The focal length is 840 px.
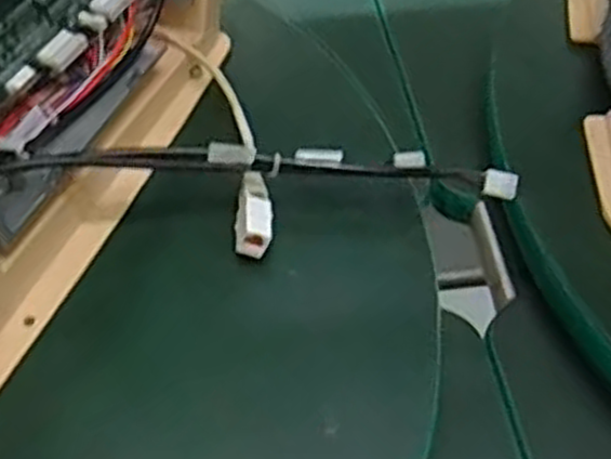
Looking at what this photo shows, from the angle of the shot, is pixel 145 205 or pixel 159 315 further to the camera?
pixel 145 205

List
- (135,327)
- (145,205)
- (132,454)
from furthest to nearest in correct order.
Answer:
1. (145,205)
2. (135,327)
3. (132,454)

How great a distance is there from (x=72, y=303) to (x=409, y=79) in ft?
1.029

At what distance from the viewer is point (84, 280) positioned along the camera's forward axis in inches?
17.98

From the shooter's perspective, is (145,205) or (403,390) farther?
(145,205)

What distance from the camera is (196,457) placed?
39.6cm

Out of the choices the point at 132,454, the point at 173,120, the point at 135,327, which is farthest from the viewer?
the point at 173,120

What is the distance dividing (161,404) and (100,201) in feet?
0.438

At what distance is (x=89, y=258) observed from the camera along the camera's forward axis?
0.466m

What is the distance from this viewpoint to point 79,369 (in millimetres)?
420

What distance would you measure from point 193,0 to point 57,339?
0.240m

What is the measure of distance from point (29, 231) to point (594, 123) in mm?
342

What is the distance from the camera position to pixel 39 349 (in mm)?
428

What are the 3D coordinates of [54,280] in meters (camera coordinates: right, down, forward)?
(-0.136, 0.028, 0.453)

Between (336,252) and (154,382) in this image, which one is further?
(336,252)

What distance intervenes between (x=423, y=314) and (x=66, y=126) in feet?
0.739

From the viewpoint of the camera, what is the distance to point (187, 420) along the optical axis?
1.337 ft

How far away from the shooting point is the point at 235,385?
421mm

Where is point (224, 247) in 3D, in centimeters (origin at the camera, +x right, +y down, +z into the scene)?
(-4.5, 1.0, 46.8)

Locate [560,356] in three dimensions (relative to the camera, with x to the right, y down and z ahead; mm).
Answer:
(151, 75, 498)

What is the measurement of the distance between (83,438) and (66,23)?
9.30 inches

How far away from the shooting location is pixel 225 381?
42.2 centimetres

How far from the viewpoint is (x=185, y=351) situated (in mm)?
430
